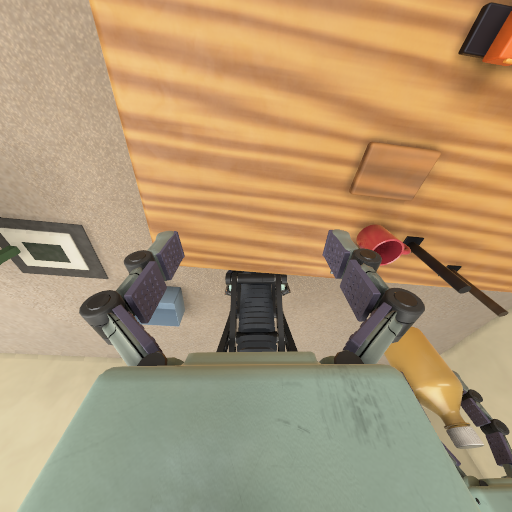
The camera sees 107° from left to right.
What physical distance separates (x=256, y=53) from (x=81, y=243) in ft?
5.378

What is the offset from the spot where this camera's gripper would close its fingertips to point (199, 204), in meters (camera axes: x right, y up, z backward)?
(-0.117, 0.098, -0.254)

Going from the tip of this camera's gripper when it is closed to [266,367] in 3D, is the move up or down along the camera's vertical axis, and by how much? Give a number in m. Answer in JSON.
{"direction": "down", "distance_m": 0.038}

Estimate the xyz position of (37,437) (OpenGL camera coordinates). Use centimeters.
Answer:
(-207.1, -172.0, -177.4)

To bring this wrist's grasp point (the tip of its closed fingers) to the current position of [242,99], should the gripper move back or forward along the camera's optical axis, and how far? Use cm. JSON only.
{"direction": "forward", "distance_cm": 15.2}

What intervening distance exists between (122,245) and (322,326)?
1971 mm

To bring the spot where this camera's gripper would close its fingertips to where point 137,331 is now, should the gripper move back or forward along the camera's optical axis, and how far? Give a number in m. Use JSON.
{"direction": "back", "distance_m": 0.069}

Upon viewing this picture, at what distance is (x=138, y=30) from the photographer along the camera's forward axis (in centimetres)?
24.9

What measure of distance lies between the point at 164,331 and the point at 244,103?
225.3 cm

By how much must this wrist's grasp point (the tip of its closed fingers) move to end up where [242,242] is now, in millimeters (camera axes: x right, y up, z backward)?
(-31, 23, -313)

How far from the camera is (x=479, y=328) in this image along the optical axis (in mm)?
2031

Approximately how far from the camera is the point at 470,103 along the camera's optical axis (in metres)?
0.297

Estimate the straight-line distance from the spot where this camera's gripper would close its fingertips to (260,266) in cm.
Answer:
36.1

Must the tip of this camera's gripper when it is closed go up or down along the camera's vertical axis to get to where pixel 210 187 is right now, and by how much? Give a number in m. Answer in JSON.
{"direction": "up", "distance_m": 0.127}

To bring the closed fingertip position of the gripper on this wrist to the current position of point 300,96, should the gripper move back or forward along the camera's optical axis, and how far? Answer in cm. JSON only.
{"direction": "forward", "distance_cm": 15.1}

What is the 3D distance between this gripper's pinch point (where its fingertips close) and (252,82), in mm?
287

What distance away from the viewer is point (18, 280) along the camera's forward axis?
155.5cm

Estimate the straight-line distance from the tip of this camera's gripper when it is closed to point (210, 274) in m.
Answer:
1.447

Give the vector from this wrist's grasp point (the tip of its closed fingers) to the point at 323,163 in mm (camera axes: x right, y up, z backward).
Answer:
(127, 162, -208)

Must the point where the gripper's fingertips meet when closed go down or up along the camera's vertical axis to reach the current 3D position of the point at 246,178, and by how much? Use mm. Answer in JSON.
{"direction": "up", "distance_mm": 140}
